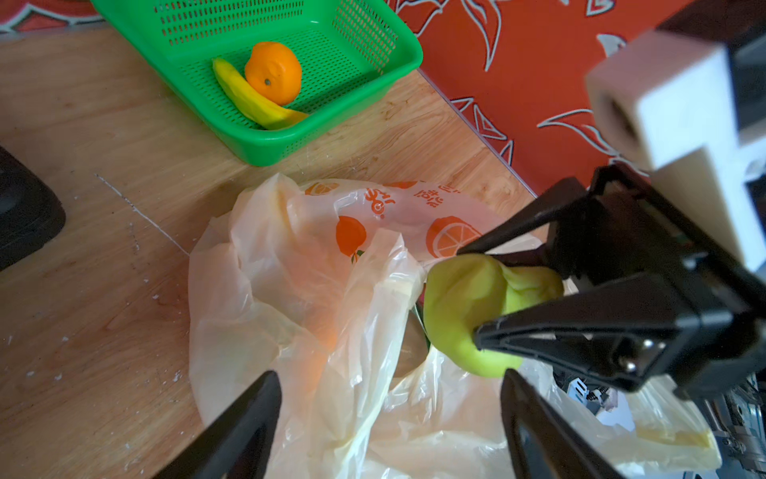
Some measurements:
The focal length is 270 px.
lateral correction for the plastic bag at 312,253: Left
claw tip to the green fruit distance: 7.6 cm
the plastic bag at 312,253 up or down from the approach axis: Down
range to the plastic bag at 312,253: 25.3 cm
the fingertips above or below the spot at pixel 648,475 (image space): Above
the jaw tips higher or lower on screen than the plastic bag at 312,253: Lower
